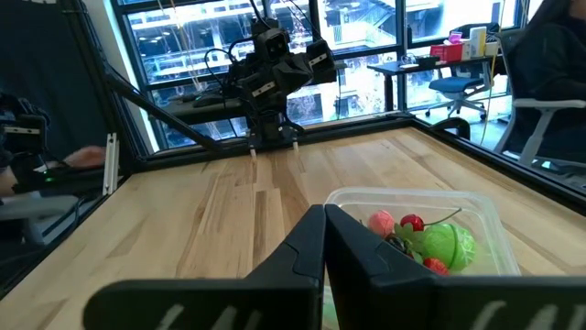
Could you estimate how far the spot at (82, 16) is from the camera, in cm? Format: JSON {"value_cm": 63.9}
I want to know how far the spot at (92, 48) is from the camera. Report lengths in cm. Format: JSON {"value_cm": 66.4}
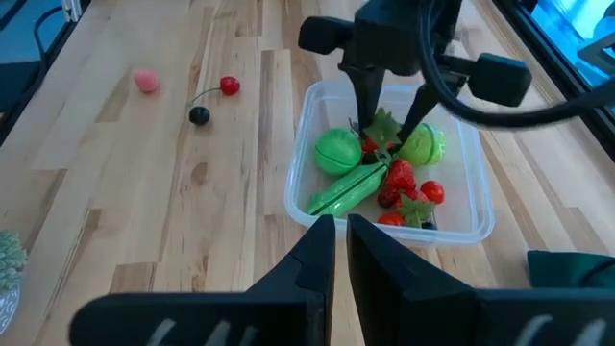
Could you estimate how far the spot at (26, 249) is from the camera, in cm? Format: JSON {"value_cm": 33.6}
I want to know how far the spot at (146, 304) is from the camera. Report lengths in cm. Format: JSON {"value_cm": 3.5}
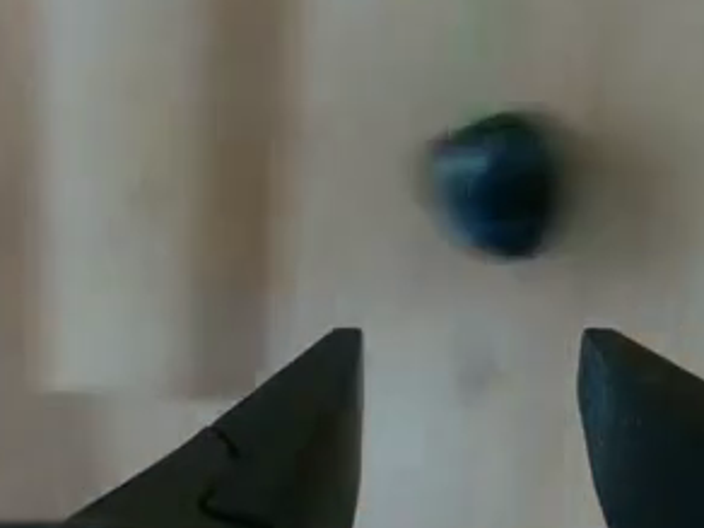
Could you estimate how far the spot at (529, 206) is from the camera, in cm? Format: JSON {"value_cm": 13.5}
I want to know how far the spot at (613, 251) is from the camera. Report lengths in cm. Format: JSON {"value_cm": 14.4}
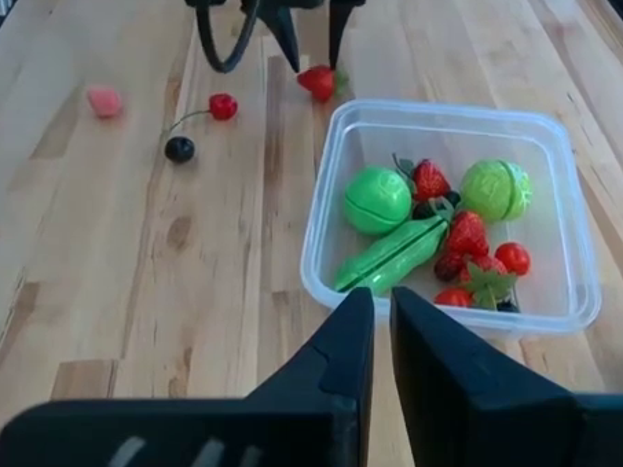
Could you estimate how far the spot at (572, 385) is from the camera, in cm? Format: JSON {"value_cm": 27.8}
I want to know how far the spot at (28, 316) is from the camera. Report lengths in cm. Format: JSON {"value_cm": 32.9}
